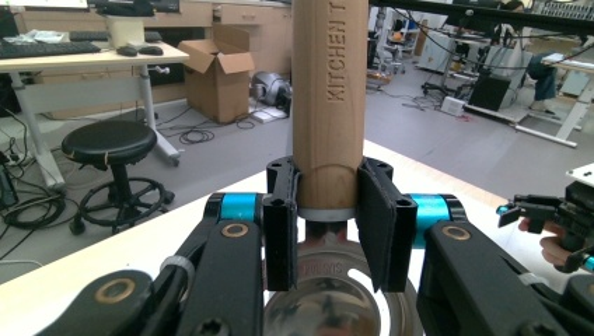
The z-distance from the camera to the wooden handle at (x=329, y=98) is 0.3 feet.
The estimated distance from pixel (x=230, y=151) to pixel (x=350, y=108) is 6.5 feet.
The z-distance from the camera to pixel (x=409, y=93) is 12.5 feet.
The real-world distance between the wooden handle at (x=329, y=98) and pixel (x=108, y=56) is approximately 5.2 feet.
